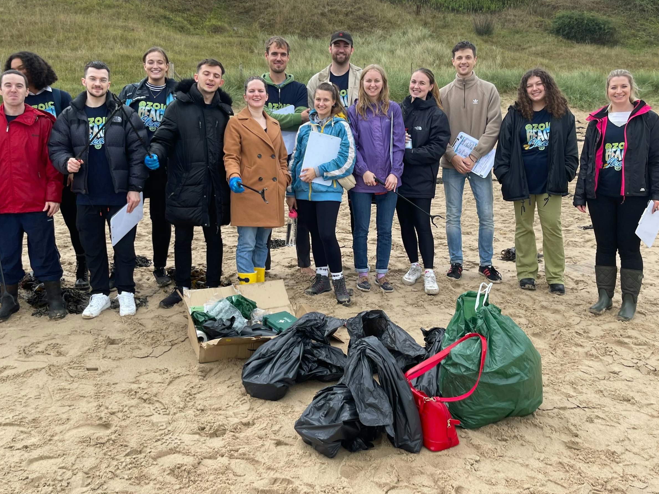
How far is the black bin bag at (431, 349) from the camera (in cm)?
336.1
